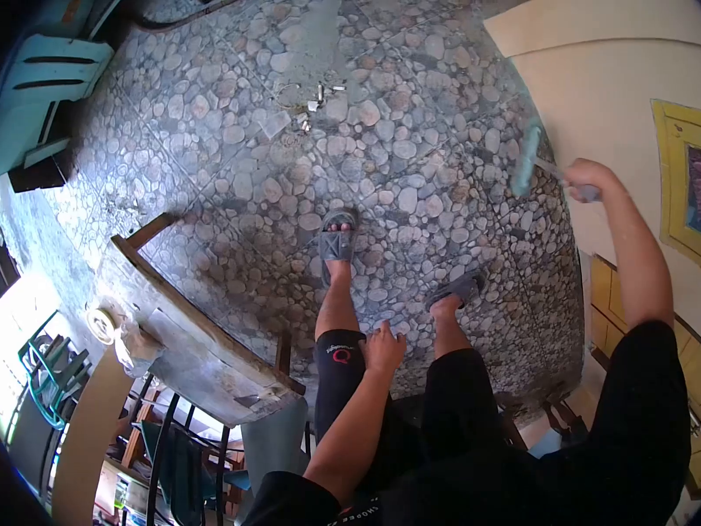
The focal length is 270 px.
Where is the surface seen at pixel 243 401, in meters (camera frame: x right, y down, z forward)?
(-0.416, 0.528, 0.877)

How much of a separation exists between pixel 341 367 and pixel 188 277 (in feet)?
2.683

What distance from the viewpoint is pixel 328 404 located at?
0.474 meters

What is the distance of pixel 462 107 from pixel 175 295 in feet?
3.595

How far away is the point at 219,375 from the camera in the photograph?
0.797 metres

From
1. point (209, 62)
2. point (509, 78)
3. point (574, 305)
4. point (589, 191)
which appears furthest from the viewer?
point (574, 305)

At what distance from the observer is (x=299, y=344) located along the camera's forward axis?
3.878 feet

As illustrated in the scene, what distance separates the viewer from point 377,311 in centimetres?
114.0

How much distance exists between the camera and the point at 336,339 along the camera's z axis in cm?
57.1

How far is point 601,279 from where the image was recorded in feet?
3.735

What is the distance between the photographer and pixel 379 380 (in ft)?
1.531

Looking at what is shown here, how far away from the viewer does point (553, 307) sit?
4.347 feet

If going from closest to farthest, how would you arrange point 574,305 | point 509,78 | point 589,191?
1. point 589,191
2. point 509,78
3. point 574,305

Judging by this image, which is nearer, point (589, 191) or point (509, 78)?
point (589, 191)

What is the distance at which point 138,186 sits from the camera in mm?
783

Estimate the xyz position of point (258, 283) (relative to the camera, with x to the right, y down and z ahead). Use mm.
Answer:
(-364, 80, 1017)

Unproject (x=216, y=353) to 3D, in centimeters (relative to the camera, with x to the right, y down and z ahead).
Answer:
(-42.6, 28.4, 74.4)

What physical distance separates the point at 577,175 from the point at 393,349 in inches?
18.89

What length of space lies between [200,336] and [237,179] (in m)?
0.519

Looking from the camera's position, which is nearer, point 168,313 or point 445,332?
point 168,313

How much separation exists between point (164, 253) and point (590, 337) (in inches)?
116.80

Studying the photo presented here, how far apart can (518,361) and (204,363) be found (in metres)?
1.879

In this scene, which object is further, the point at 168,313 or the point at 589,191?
the point at 168,313
